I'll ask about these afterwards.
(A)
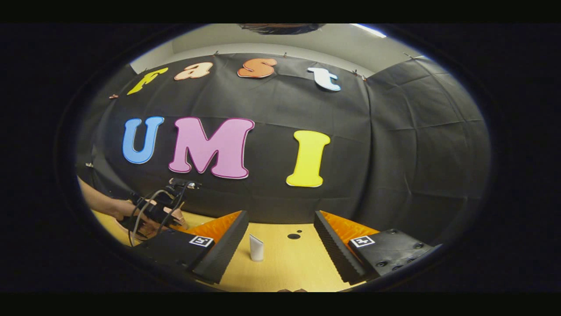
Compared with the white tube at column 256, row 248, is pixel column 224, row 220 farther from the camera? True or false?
false
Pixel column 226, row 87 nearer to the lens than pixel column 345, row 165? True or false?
true
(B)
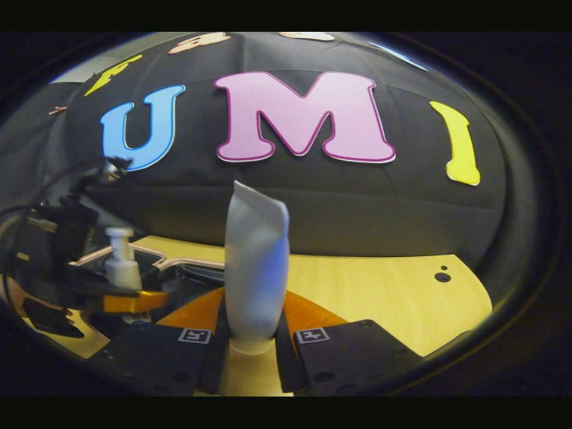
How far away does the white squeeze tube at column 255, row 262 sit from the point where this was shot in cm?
7.1 cm
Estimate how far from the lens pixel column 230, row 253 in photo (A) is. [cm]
7.8 cm
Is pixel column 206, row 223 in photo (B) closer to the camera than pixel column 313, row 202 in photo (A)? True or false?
true
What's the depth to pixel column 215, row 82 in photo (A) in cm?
42.8 cm
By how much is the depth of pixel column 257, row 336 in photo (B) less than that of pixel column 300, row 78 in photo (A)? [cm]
41.9 cm
